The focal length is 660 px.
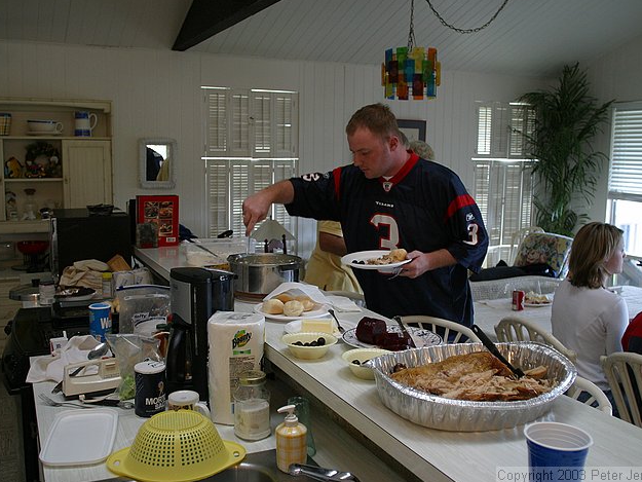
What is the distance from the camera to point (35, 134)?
15.9 ft

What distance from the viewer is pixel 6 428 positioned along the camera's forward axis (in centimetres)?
406

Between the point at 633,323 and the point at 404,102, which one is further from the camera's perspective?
the point at 404,102

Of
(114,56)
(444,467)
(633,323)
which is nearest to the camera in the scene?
(444,467)

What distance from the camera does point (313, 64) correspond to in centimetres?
604

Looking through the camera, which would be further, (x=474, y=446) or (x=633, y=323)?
(x=633, y=323)

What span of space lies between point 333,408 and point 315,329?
1.51ft

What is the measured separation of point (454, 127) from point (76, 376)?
5.48 meters

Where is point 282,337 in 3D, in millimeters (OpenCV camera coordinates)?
(-106, 268, 1824)

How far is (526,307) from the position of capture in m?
3.97

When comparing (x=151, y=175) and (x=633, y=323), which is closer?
(x=633, y=323)

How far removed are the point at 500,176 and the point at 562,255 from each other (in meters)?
1.56

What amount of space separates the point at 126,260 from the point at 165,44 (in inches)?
94.8

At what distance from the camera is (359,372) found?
1.54m

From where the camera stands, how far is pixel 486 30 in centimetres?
605

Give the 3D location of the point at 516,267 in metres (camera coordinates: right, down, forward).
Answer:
(1.65, 0.23, 5.60)

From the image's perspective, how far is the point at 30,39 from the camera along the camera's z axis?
492 centimetres

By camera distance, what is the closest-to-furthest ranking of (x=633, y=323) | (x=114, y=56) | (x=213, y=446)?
(x=213, y=446) → (x=633, y=323) → (x=114, y=56)

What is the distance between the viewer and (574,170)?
7016 millimetres

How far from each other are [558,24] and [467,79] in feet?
3.32

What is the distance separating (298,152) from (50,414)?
443 cm

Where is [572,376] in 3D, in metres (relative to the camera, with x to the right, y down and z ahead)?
(0.51, 0.27, 1.34)

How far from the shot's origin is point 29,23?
4.74 m
